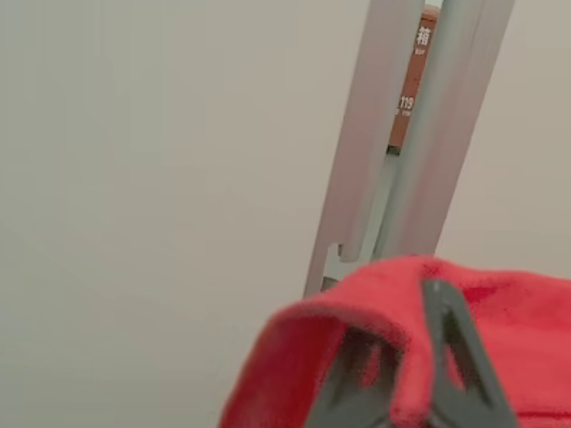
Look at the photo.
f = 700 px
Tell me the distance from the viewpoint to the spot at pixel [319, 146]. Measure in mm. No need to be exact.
~406 mm

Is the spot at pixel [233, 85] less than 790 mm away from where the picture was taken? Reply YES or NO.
YES

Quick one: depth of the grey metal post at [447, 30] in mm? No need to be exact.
~397 mm

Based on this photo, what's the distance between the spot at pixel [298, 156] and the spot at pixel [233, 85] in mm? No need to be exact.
~54 mm

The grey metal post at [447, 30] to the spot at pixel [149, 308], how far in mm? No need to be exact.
~236 mm

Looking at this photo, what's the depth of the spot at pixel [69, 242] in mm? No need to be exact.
~402 mm

